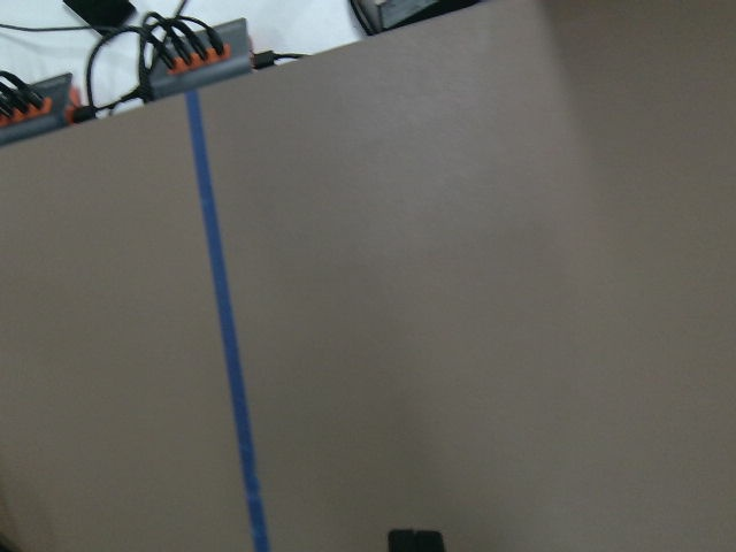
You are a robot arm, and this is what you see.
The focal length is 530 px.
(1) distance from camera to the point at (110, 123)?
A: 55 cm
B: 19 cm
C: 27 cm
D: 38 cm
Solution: D: 38 cm
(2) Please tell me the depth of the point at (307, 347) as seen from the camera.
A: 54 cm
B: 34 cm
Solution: B: 34 cm
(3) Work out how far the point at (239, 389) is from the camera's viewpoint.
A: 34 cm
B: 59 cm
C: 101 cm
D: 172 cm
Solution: A: 34 cm
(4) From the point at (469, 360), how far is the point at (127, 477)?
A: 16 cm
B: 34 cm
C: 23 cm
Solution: C: 23 cm
